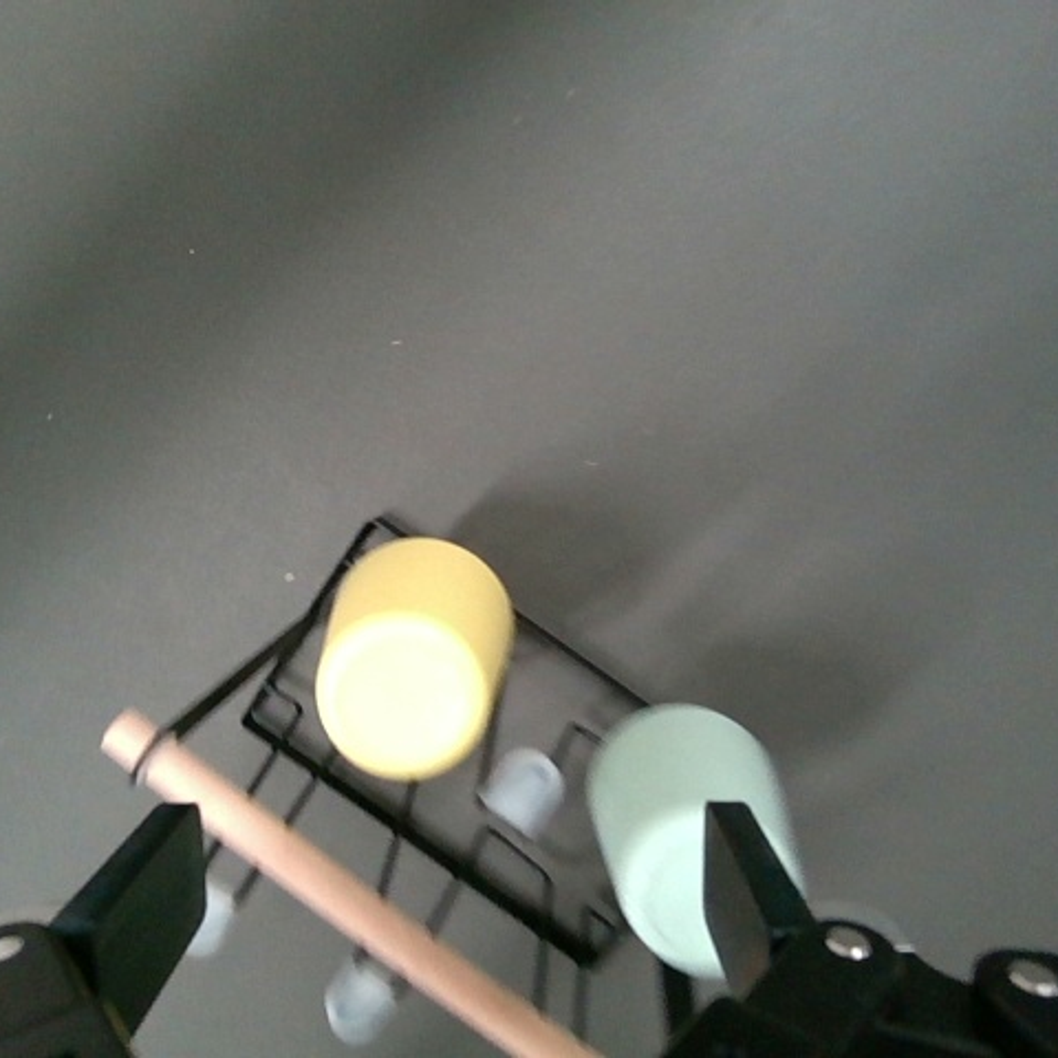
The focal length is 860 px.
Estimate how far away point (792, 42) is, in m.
0.377
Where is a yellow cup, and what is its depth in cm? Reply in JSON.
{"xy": [415, 651], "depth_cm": 27.1}
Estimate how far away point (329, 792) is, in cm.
44.2
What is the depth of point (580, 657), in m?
0.421
